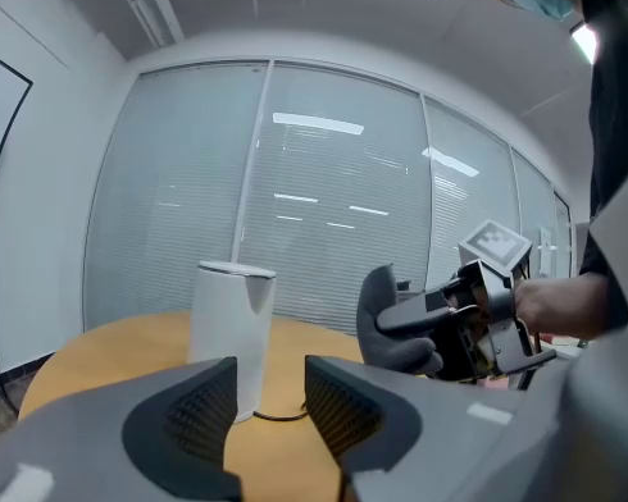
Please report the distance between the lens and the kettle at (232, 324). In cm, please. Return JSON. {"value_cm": 24.1}
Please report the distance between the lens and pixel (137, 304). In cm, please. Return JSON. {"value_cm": 82.1}
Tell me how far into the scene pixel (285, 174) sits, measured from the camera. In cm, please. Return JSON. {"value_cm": 102.0}
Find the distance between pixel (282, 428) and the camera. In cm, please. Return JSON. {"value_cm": 24.4}
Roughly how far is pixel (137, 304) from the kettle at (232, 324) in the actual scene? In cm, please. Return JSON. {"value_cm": 109.7}
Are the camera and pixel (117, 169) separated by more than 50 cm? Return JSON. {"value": true}
